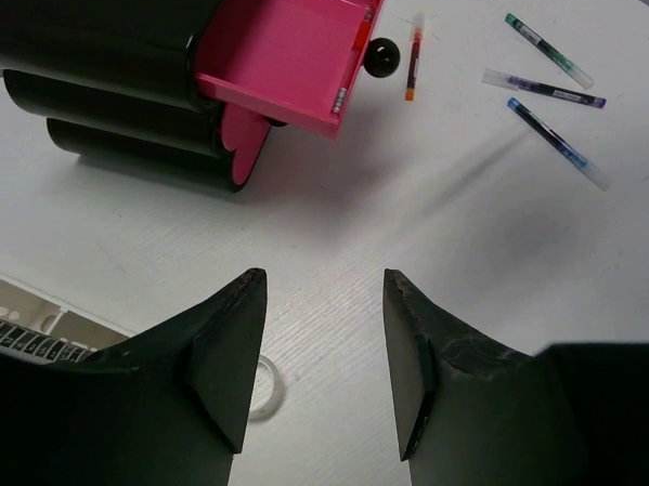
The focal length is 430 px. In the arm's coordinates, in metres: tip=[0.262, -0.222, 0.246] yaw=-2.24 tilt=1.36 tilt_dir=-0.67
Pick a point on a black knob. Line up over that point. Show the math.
Black knob: pixel (381, 58)
Spot straight below the gripper: (325, 378)
Offset right in the image ~ 0.039 m
Offset up in the image ~ 0.216 m
Image right, in the arm's axes = (cos(yaw), sin(yaw)) = (cos(-2.24), sin(-2.24)) = (-0.620, -0.784)
Image up, in the arm's axes = (-sin(yaw), cos(yaw)) = (0.784, -0.620)
Move = offset right * image right + offset up * image up = 0.039 * (-0.620, -0.784) + 0.216 * (0.784, -0.620) = (0.145, -0.164) m
Goal = tip + move = (0.262, -0.222) + (0.145, -0.164) = (0.407, -0.386) m
Length of the move = sqrt(0.145**2 + (-0.164)**2) = 0.219 m
Lined up to begin with (within 0.02 m)? 0.219 >= 0.02, so no
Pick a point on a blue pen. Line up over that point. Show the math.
Blue pen: pixel (557, 142)
Spot straight below the gripper: (325, 378)
Offset right in the image ~ 0.250 m
Offset up in the image ~ 0.247 m
Image right, in the arm's axes = (cos(yaw), sin(yaw)) = (cos(-2.24), sin(-2.24)) = (-0.620, -0.784)
Image up, in the arm's axes = (-sin(yaw), cos(yaw)) = (0.784, -0.620)
Move = offset right * image right + offset up * image up = 0.250 * (-0.620, -0.784) + 0.247 * (0.784, -0.620) = (0.039, -0.349) m
Goal = tip + move = (0.262, -0.222) + (0.039, -0.349) = (0.301, -0.571) m
Length of the move = sqrt(0.039**2 + (-0.349)**2) = 0.351 m
Lined up to begin with (within 0.02 m)? 0.351 >= 0.02, so no
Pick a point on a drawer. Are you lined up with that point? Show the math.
Drawer: pixel (280, 50)
Spot straight below the gripper: (325, 378)
Offset right in the image ~ -0.042 m
Offset up in the image ~ 0.235 m
Image right, in the arm's axes = (cos(yaw), sin(yaw)) = (cos(-2.24), sin(-2.24)) = (-0.620, -0.784)
Image up, in the arm's axes = (-sin(yaw), cos(yaw)) = (0.784, -0.620)
Move = offset right * image right + offset up * image up = -0.042 * (-0.620, -0.784) + 0.235 * (0.784, -0.620) = (0.210, -0.113) m
Goal = tip + move = (0.262, -0.222) + (0.210, -0.113) = (0.472, -0.335) m
Length of the move = sqrt(0.210**2 + (-0.113)**2) = 0.238 m
Lined up (within 0.02 m)? 0.238 >= 0.02, so no
